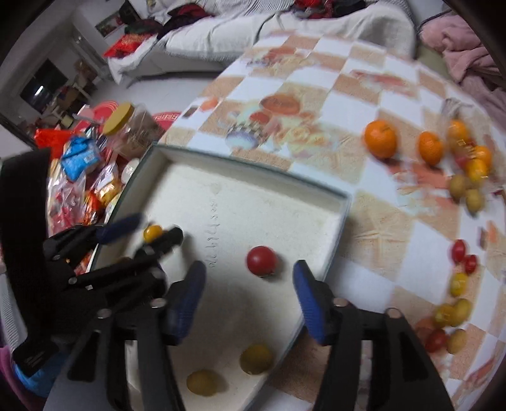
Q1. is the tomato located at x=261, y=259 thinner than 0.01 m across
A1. No

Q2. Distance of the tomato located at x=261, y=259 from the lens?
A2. 136 mm

